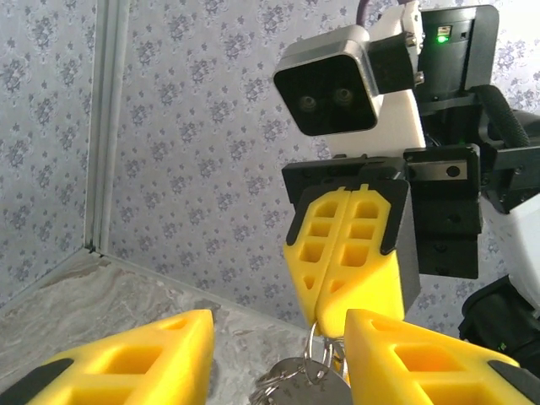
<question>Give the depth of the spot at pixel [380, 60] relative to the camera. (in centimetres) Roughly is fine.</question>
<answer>14</answer>
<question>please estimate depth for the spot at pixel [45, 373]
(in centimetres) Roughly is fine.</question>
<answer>6</answer>
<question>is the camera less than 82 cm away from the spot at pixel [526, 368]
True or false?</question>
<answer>true</answer>
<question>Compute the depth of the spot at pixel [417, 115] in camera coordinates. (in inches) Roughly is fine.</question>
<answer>7</answer>
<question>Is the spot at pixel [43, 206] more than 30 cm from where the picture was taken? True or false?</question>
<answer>true</answer>
